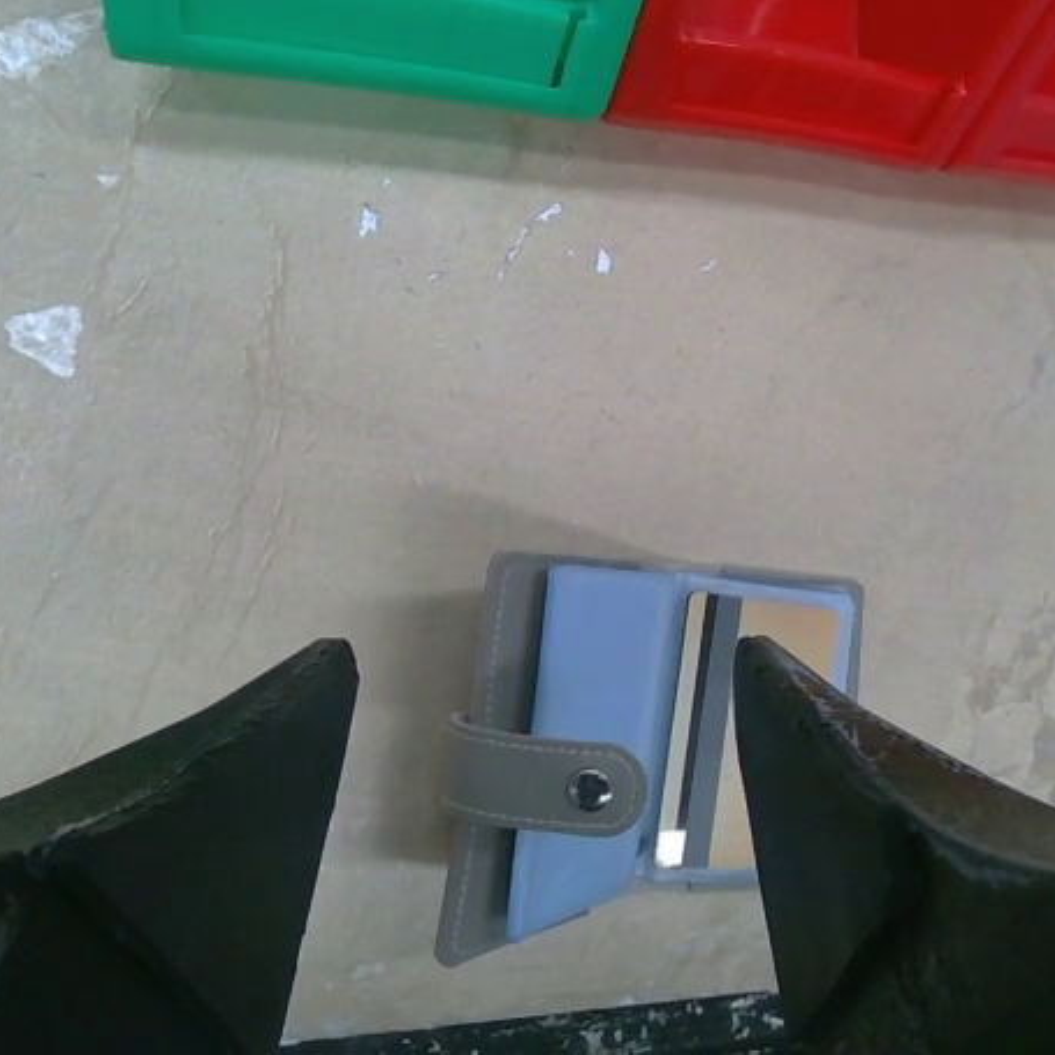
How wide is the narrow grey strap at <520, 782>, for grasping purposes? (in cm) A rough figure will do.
2 cm
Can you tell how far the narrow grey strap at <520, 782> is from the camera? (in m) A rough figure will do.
0.20 m
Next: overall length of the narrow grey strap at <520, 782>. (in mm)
44 mm
